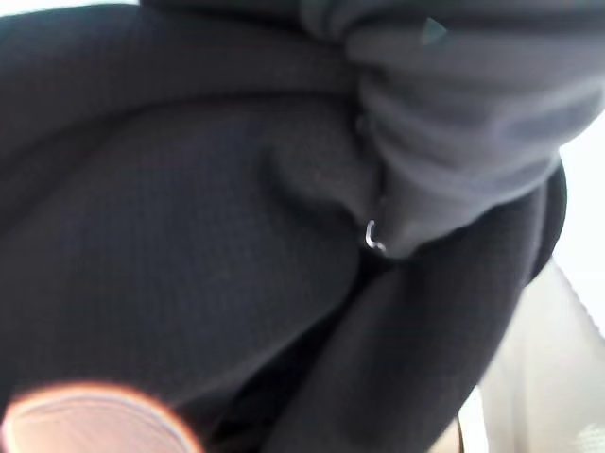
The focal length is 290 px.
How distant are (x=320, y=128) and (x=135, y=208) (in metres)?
0.05

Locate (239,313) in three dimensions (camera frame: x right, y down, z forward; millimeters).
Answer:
(-18, 18, 75)

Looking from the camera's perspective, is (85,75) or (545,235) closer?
(85,75)

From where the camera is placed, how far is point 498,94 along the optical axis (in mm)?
52

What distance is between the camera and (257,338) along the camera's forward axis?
77mm

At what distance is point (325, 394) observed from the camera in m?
0.09

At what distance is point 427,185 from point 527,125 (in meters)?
0.02

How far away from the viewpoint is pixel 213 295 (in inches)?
2.88

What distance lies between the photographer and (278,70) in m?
0.07

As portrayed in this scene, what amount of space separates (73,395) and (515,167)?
0.11 m

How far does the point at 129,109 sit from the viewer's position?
0.231 feet

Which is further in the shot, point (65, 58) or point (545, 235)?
point (545, 235)

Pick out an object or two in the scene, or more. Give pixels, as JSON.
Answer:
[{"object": "black cloth", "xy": [189, 256]}]

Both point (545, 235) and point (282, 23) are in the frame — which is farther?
point (545, 235)

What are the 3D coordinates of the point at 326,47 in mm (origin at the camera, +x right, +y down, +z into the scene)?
(4, -45, 68)

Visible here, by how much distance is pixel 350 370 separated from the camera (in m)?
0.09

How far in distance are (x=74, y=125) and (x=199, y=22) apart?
0.04 m

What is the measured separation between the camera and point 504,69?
49 millimetres
